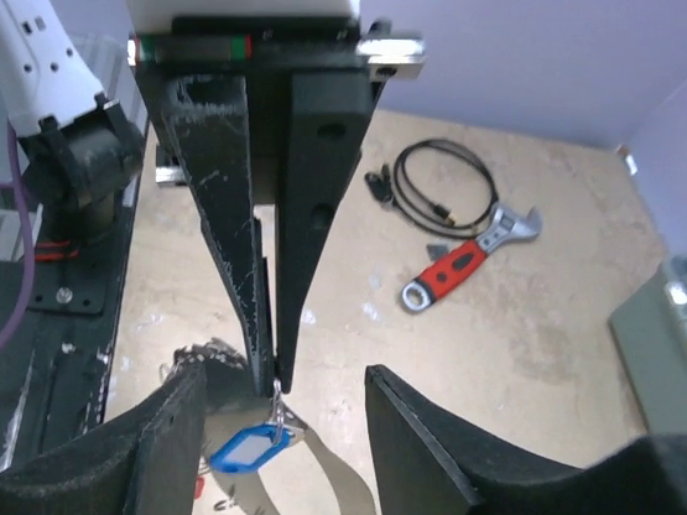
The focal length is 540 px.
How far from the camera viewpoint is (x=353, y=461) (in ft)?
1.55

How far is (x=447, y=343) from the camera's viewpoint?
0.58m

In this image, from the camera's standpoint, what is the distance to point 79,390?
428mm

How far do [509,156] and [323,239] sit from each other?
2.234 feet

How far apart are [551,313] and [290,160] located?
1.868ft

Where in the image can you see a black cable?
[433, 188]

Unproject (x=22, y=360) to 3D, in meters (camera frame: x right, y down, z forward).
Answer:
(-0.267, 0.086, 0.422)

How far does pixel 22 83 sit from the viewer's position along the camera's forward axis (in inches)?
14.42

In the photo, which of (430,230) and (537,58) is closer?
(430,230)

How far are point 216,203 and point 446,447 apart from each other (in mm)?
104

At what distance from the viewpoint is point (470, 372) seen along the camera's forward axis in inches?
22.33

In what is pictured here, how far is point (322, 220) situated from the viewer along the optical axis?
172 mm

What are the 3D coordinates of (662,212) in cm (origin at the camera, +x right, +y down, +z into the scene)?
(46.8, -6.6, 83.4)

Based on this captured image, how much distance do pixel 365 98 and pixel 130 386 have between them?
392 mm

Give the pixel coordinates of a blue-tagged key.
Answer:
(250, 450)

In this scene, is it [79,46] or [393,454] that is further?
[79,46]

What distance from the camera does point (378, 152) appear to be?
28.02 inches

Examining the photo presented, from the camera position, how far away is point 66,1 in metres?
0.63

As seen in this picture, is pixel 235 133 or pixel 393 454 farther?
pixel 235 133

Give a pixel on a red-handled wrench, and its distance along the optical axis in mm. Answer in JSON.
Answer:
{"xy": [459, 261], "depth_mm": 627}
